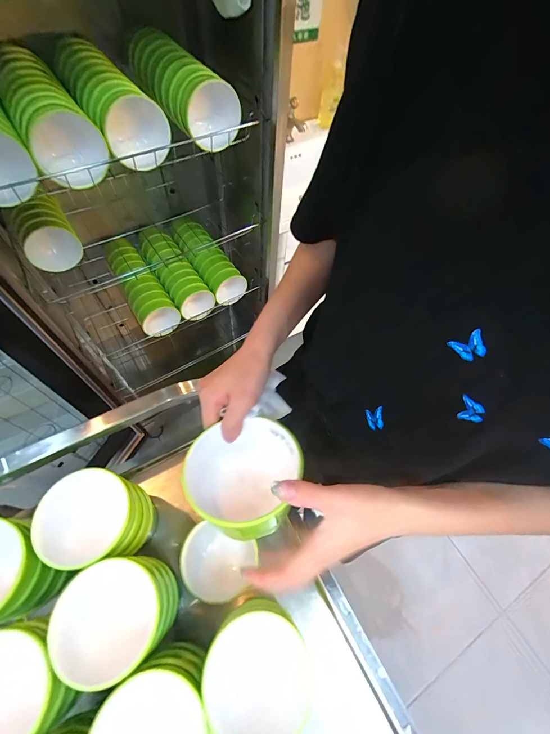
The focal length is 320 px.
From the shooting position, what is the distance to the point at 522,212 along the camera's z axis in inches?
14.11

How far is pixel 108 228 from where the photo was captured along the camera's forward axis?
0.996 metres

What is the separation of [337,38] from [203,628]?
5.141 ft

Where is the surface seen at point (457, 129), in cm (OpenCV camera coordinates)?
(18.0, -23.3, 31.2)

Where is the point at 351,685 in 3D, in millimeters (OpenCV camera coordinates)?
(111, 459, 457)

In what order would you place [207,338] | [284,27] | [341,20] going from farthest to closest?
1. [207,338]
2. [341,20]
3. [284,27]

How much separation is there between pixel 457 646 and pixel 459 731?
1.377ft

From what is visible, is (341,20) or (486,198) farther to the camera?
(341,20)

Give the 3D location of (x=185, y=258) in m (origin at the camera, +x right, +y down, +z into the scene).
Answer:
(-0.272, -0.330, 0.961)

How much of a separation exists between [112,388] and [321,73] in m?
1.270

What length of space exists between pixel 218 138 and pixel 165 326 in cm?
49.2

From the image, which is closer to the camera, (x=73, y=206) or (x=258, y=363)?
(x=258, y=363)

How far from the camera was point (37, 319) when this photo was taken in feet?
1.984

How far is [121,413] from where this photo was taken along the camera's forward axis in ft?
1.525

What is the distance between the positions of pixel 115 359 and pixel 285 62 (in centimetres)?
117.3

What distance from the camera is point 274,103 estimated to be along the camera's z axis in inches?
23.49

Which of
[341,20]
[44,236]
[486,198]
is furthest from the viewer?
[341,20]

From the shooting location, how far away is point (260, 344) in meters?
0.339

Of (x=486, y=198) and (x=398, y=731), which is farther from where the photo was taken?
(x=398, y=731)

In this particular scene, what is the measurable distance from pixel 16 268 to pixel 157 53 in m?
0.607

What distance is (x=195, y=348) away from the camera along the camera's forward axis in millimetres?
1624

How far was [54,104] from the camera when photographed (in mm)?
499

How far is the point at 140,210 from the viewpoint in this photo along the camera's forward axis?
1009 mm
